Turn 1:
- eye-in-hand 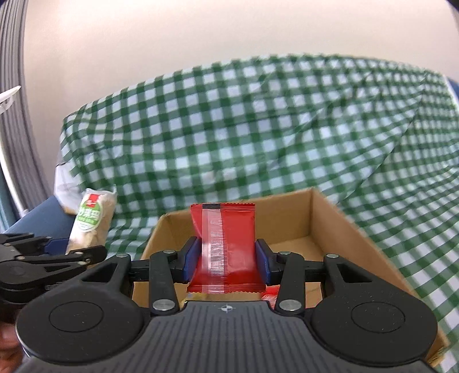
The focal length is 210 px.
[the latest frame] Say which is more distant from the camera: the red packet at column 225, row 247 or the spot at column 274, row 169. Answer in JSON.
{"result": "spot at column 274, row 169"}

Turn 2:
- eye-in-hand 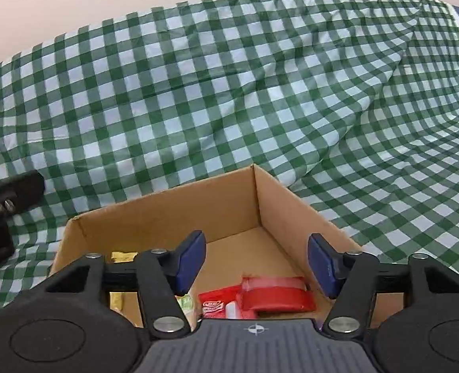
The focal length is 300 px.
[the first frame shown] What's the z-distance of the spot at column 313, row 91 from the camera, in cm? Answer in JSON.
{"result_cm": 55.6}

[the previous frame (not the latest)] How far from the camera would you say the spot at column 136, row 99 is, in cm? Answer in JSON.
{"result_cm": 57.2}

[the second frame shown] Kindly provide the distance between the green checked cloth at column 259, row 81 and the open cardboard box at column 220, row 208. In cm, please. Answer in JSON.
{"result_cm": 34.6}

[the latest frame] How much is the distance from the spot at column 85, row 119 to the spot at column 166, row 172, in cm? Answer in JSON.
{"result_cm": 21.4}

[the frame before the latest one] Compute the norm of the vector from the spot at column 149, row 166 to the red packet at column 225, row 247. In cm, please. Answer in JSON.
{"result_cm": 47.6}

